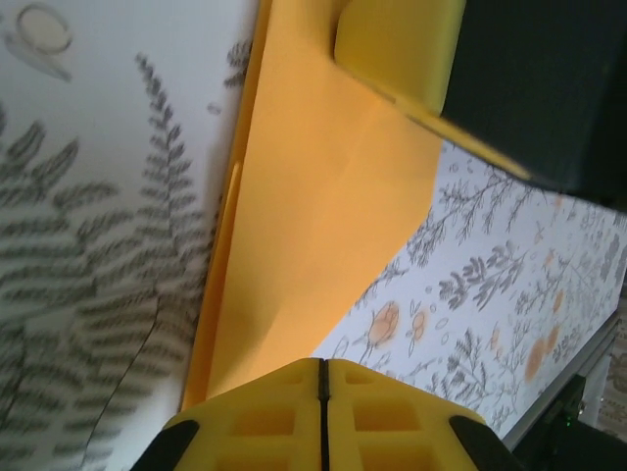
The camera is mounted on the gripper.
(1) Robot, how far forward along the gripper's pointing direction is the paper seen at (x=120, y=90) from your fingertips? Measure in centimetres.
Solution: 1.1 cm
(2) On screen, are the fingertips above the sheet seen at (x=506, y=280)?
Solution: no
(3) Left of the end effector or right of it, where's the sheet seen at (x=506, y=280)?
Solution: right
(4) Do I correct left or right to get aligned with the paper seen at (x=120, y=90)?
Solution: left
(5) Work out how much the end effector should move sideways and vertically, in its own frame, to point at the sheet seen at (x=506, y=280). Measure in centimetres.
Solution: right by 11.5 cm, down by 5.5 cm
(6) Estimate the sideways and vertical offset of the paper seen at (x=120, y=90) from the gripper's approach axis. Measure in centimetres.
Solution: left by 4.1 cm, up by 6.5 cm
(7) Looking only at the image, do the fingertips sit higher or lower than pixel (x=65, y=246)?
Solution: lower
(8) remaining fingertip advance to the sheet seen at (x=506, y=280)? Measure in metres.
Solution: 0.131 m
